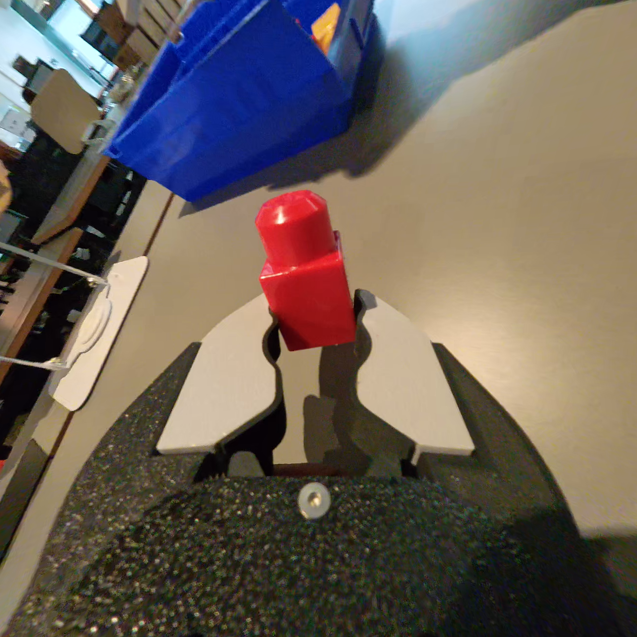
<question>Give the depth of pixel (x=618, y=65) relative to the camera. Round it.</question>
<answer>14 cm</answer>
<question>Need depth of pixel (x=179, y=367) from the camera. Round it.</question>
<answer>8 cm</answer>
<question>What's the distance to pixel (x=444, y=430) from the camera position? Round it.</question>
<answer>7 cm</answer>
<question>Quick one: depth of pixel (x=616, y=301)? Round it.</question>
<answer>11 cm</answer>
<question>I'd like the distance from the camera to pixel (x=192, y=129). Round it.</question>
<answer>27 cm</answer>
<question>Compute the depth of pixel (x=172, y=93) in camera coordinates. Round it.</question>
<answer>23 cm</answer>
